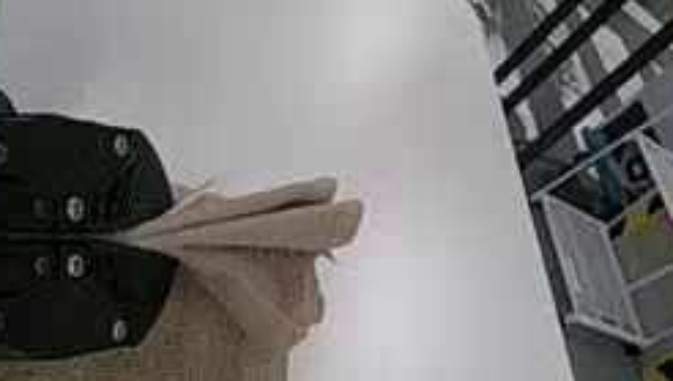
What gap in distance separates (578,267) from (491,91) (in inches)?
62.70

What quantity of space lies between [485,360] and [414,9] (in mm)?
421

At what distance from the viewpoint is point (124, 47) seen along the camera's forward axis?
1.326 ft

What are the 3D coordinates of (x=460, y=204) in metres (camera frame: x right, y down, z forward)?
(0.106, 0.012, 0.498)

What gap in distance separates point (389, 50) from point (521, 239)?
8.83 inches

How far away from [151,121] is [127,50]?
0.197 ft

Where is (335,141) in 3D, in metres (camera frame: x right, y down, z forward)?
(0.000, -0.037, 0.461)

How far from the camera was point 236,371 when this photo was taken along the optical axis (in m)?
0.28

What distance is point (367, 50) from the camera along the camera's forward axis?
0.57 meters

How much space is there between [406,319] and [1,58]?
0.28 meters

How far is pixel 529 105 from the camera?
2.88 metres

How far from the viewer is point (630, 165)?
2424 millimetres

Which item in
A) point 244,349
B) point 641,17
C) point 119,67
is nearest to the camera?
point 244,349

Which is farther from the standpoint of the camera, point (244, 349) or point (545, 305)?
point (545, 305)

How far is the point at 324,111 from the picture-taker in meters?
0.48

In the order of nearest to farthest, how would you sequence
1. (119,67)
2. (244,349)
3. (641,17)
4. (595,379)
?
(244,349) < (119,67) < (595,379) < (641,17)

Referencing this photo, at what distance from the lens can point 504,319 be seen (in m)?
0.44

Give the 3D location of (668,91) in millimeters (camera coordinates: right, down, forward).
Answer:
(1393, -414, 2420)

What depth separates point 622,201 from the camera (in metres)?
2.39

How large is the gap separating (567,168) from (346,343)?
8.207 feet

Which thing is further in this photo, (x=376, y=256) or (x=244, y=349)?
(x=376, y=256)

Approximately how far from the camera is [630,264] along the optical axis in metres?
2.22

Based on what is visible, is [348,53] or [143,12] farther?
[348,53]
